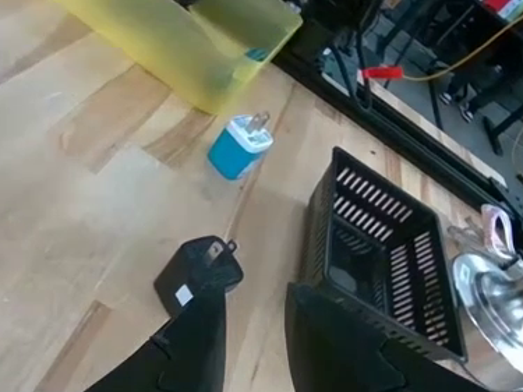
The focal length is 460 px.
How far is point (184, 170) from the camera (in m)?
0.342
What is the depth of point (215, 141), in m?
0.386
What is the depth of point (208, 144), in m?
0.378
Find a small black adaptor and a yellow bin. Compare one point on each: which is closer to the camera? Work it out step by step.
Small black adaptor: at (202, 268), depth ≈ 24.0 cm
Yellow bin: at (205, 45), depth ≈ 36.5 cm
Depths: 24.0 < 36.5
Closer to the camera: small black adaptor
